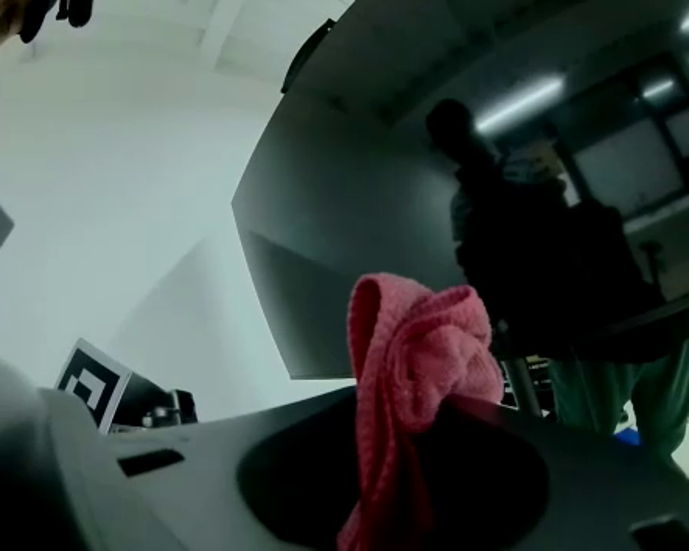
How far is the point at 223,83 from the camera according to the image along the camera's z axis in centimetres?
113.0

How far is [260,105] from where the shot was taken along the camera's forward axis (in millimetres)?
1255

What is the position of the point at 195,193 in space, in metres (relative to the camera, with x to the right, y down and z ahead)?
(-0.631, -0.327, 0.908)

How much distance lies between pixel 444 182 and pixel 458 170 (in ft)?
0.08

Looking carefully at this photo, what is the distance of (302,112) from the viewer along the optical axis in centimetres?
47.0

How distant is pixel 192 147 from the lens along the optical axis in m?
0.95

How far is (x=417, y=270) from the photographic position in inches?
13.44

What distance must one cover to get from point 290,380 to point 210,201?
0.79 metres

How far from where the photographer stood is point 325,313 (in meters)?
0.55

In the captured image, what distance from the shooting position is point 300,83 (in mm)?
458

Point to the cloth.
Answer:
(408, 377)

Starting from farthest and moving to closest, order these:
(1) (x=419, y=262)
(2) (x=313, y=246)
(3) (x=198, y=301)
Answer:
(3) (x=198, y=301) → (2) (x=313, y=246) → (1) (x=419, y=262)

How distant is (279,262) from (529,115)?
630 mm

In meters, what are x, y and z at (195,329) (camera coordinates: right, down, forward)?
(-0.521, 0.184, 0.776)

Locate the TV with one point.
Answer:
[520, 136]

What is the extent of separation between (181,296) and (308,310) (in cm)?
51.9

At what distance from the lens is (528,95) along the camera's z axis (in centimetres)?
17.2

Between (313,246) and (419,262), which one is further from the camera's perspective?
(313,246)

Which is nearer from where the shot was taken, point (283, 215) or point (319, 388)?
point (283, 215)
